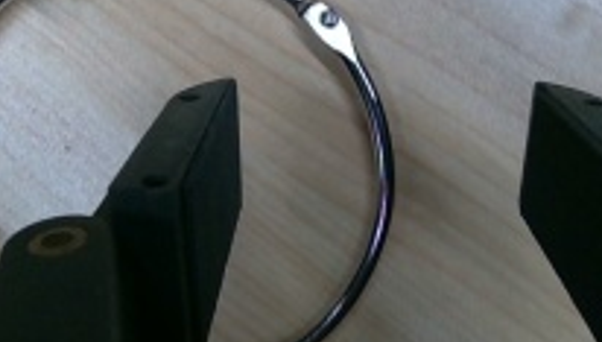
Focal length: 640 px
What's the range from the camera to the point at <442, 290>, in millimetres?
133 mm.
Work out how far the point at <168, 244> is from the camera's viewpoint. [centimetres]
6.9 cm.
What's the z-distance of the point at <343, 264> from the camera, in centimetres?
13.1 cm.
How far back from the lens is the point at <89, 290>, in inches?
2.4 in.
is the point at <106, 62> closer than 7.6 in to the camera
Yes.
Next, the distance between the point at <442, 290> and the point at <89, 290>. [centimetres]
8.8 cm.
